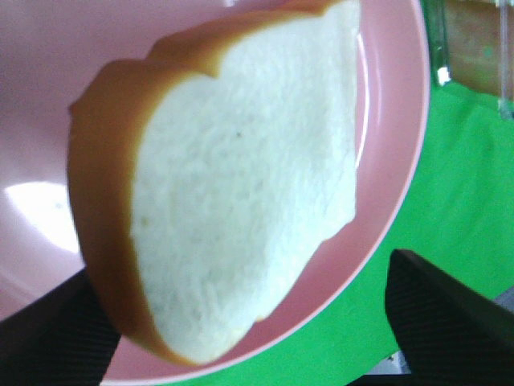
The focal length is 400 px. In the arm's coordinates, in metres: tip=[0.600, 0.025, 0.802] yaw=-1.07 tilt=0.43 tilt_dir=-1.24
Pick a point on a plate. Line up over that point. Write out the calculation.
Plate: pixel (56, 43)
Spot straight below the gripper: (191, 189)
Error right in the picture ≈ -0.042 m
Error up in the picture ≈ 0.062 m
Picture right, in the arm's axes = (cos(yaw), sin(yaw)) = (cos(-1.07), sin(-1.07)) = (0.480, -0.877)
Picture up, in the arm's axes = (-sin(yaw), cos(yaw)) = (0.877, 0.480)
Move = error right × picture right + error up × picture up = -0.042 × (0.480, -0.877) + 0.062 × (0.877, 0.480) = (0.034, 0.067) m
Target = tip + move = (0.600, 0.025) + (0.034, 0.067) = (0.634, 0.092) m
Length of the move = √(0.034² + 0.067²) = 0.075 m
Lined up to begin with (within 0.02 m)? 0.075 ≥ 0.02, so no
